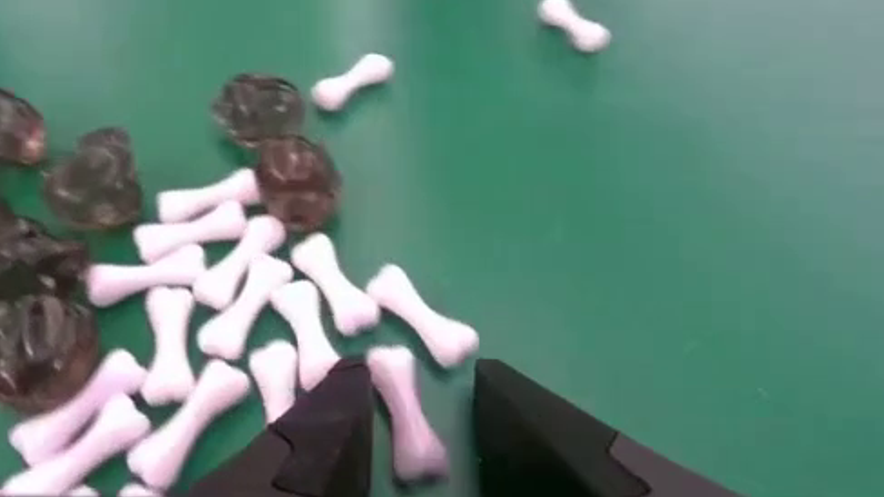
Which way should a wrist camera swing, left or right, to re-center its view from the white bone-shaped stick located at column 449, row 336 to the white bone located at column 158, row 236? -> Left
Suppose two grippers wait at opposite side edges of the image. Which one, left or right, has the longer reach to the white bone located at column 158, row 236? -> Right
